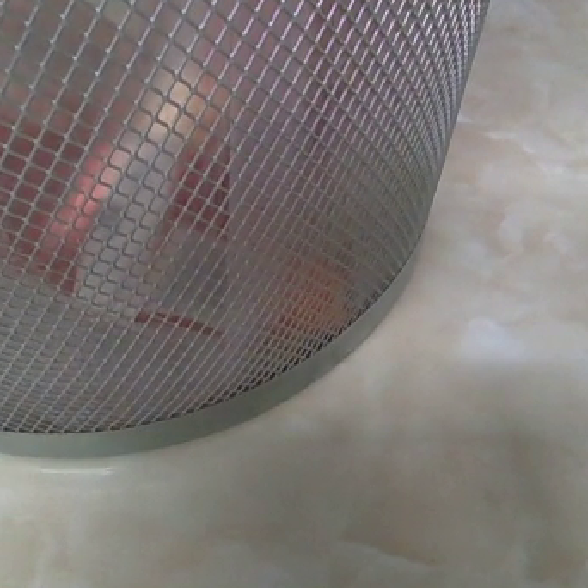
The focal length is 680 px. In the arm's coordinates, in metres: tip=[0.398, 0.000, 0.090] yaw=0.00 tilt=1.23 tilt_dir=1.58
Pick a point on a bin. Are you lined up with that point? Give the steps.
Bin: at (93, 36)
Going straight down, the gripper lands: below the picture
Error right in the picture ≈ -0.025 m
Error up in the picture ≈ 0.039 m
Picture right, in the arm's axes = (cos(yaw), sin(yaw)) = (cos(0.00), sin(0.00)) = (1.000, 0.000)
Picture up, in the arm's axes = (-sin(yaw), cos(yaw)) = (0.000, 1.000)
Move = error right * picture right + error up * picture up = -0.025 * (1.000, 0.000) + 0.039 * (0.000, 1.000) = (-0.025, 0.039) m
New position = tip + move = (0.398, 0.000) + (-0.025, 0.039) = (0.373, 0.039) m
Length of the move = sqrt((-0.025)^2 + 0.039^2) = 0.046 m
Lined up (within 0.02 m)? 0.046 >= 0.02, so no
